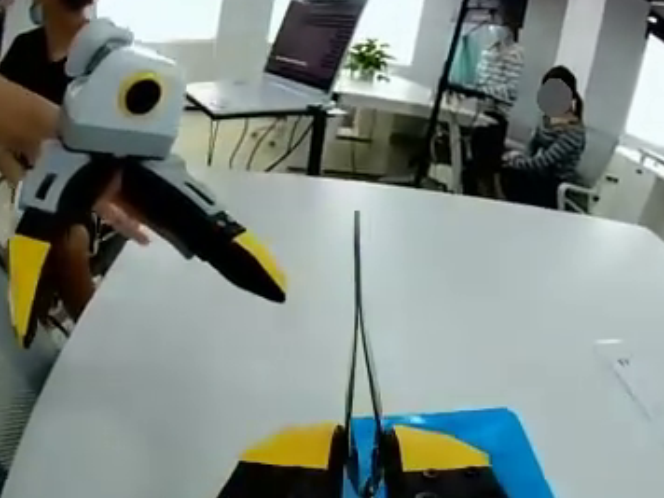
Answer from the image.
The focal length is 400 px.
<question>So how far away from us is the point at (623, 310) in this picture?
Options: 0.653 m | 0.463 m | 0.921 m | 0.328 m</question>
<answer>0.463 m</answer>
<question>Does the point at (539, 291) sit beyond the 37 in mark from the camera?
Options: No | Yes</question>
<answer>No</answer>
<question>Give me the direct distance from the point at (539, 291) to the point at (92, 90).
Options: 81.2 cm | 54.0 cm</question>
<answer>54.0 cm</answer>
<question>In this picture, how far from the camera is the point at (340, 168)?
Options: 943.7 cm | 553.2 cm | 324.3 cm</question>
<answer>324.3 cm</answer>
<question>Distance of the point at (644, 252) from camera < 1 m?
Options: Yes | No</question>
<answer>Yes</answer>
